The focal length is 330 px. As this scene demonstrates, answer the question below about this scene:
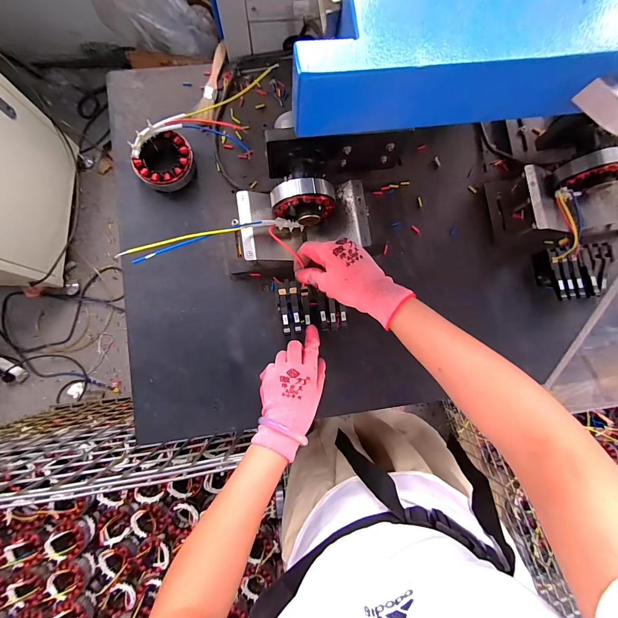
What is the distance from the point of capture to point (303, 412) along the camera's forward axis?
0.419 meters

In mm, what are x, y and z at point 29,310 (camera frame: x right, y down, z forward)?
(-1056, 7, 1232)

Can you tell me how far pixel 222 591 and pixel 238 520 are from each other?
62mm

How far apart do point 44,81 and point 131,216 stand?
1.415 meters

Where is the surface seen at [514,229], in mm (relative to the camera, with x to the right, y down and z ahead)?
(332, -129, 528)

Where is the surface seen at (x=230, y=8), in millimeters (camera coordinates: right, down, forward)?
(-111, -425, 462)

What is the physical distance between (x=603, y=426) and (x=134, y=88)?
1520 mm

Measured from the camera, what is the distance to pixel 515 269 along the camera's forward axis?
542mm

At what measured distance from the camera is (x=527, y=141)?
1.778 ft

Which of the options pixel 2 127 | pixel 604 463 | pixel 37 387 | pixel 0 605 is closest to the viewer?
pixel 604 463

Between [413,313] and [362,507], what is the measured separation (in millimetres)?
264

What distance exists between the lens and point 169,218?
518mm

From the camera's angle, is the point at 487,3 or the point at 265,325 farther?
the point at 265,325

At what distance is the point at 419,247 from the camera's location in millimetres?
536

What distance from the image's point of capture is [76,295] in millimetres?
1239

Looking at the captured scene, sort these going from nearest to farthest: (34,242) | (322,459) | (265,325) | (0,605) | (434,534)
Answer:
(434,534), (265,325), (322,459), (0,605), (34,242)

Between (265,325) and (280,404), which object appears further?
(265,325)

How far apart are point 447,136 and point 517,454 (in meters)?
0.501

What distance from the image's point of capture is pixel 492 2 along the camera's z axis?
17.6cm

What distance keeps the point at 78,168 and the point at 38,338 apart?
0.663 meters

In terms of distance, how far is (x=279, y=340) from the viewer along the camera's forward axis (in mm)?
516

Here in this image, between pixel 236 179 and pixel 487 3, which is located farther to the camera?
pixel 236 179

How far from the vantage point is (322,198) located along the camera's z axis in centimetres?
42.6
